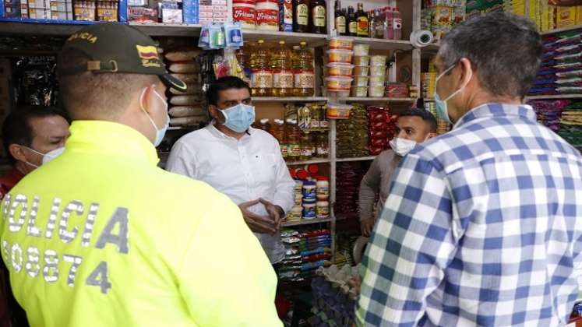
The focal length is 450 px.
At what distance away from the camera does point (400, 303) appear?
43.2 inches

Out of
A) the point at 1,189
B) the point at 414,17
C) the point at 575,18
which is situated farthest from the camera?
the point at 414,17

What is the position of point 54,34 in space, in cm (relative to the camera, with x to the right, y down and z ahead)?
(-148, -81, 285)

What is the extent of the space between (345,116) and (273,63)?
28.8 inches

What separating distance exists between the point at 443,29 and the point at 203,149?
2585mm

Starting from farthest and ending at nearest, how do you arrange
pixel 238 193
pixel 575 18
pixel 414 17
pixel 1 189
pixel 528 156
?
pixel 414 17, pixel 575 18, pixel 238 193, pixel 1 189, pixel 528 156

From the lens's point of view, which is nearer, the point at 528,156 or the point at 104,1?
the point at 528,156

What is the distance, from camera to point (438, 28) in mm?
4074

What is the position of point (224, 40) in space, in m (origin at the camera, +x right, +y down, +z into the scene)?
(-0.44, -0.82, 3.02)

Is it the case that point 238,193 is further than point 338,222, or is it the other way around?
point 338,222

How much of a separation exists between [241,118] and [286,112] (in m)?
1.15

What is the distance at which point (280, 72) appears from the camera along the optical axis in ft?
11.7

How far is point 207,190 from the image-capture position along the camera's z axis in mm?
836

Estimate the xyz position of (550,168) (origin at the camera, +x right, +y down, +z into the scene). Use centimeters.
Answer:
(64, 1, 112)

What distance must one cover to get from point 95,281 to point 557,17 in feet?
13.0

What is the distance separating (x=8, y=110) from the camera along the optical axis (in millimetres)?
3244

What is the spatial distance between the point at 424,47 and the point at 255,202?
240cm

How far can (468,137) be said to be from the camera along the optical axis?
42.9 inches

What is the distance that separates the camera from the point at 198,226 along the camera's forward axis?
2.60 feet

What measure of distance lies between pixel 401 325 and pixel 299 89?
109 inches

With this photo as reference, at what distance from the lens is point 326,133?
3.88 m

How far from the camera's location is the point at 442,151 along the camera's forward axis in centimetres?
107

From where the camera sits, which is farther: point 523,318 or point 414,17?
point 414,17
